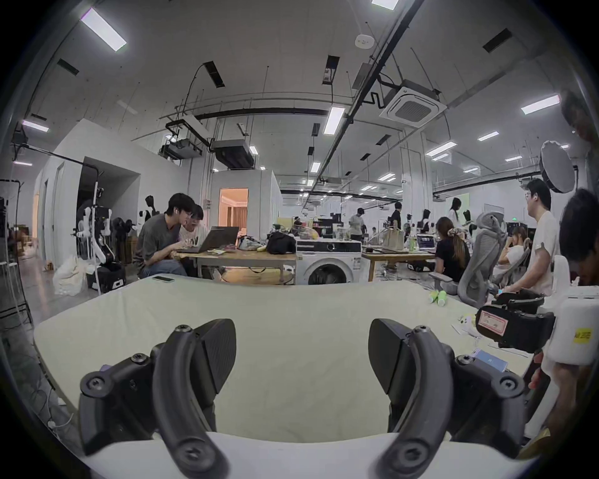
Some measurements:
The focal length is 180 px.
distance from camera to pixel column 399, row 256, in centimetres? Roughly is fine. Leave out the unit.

148

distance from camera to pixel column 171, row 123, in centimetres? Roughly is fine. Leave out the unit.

312

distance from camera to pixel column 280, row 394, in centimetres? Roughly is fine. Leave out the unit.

30

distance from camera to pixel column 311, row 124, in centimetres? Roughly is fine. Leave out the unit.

612

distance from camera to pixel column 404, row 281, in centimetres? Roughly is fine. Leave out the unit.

123

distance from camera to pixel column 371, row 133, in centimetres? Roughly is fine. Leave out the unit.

624

